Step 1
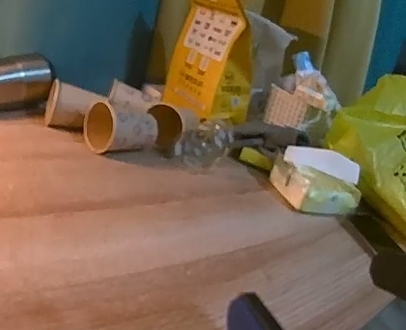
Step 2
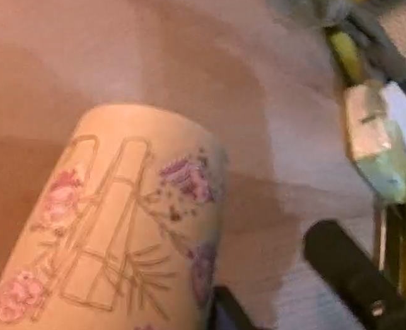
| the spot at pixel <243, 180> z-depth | 244 mm |
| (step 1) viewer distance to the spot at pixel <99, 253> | 323 mm |
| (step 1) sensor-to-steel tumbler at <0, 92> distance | 498 mm |
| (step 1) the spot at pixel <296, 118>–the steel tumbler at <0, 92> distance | 489 mm |
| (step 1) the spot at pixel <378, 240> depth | 531 mm |
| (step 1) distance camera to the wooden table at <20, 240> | 298 mm |
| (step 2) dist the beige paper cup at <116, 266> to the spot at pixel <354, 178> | 351 mm |
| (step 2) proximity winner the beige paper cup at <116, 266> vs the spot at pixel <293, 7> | the beige paper cup at <116, 266> |
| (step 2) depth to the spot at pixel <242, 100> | 263 mm |
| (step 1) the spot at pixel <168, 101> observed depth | 747 mm |
